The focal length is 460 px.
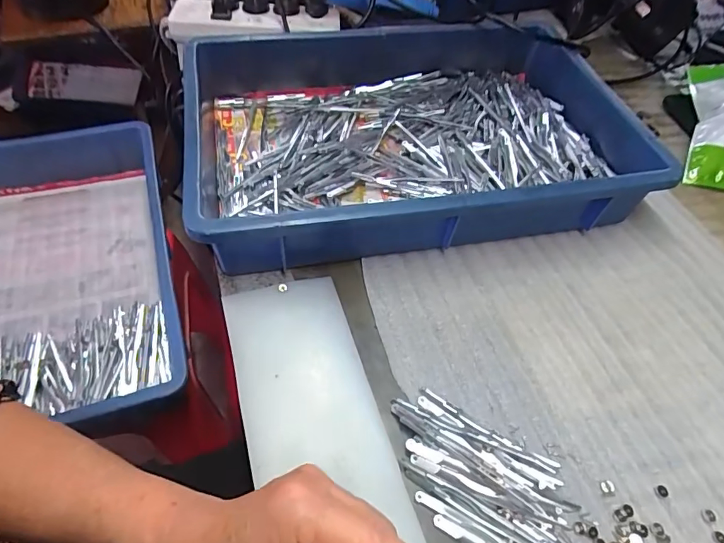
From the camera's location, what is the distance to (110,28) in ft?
3.056

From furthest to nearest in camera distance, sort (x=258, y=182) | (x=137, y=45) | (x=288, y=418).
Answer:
(x=137, y=45)
(x=258, y=182)
(x=288, y=418)

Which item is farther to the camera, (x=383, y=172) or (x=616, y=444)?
(x=383, y=172)

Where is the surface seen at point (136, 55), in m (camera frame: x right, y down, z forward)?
(-0.446, -0.426, 0.919)

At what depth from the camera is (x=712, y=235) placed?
18.64 inches

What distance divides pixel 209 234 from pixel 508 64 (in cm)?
46.3

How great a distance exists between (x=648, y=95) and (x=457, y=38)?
11.46 inches

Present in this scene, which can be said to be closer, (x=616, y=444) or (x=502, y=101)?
(x=616, y=444)

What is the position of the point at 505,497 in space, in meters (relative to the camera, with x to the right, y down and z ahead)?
(0.092, 0.145, 0.299)

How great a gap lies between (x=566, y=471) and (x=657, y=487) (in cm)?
6.3

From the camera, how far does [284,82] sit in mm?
590

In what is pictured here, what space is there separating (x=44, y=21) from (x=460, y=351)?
39.19 inches

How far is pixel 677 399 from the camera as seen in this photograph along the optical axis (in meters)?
0.366

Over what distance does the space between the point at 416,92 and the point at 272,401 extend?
0.404m

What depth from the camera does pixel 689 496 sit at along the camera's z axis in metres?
0.323

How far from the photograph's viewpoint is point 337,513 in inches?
7.77

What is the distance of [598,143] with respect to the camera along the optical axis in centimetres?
50.4

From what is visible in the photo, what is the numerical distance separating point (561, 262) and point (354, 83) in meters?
0.339

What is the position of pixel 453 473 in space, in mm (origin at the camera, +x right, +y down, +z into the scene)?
(60, 134, 307)

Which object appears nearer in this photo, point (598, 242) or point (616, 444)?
point (616, 444)

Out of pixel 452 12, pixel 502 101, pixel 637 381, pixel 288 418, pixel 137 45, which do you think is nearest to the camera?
pixel 288 418

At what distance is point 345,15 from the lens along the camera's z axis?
69.8cm

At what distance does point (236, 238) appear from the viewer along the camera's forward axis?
35.7cm
